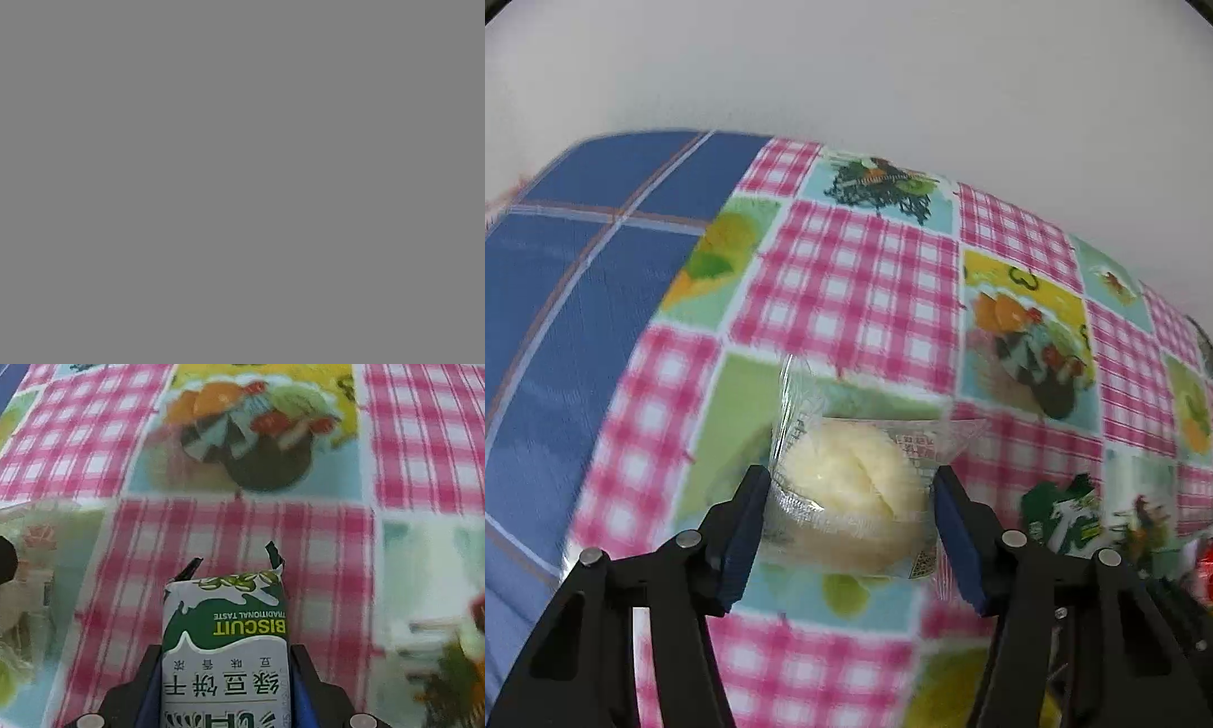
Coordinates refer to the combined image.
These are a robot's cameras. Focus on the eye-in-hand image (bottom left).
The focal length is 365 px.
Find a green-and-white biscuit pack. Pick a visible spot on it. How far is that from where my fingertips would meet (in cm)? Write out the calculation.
Where the fingertips would meet: at (224, 658), depth: about 12.9 cm
Green-and-white biscuit pack: at (223, 675), depth: about 9.9 cm
Ahead = object depth - fingertip depth = 9.9 - 12.9 = -3.0 cm
Right of the fingertips: about 0.0 cm
Down from the fingertips: about -0.4 cm
Distance = sqrt(ahead^2 + right^2 + down^2) = sqrt((-3.0)^2 + 0.0^2 + (-0.4)^2) = 3.0 cm
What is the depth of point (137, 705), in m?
0.083
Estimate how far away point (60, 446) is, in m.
0.212
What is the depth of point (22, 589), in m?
0.147
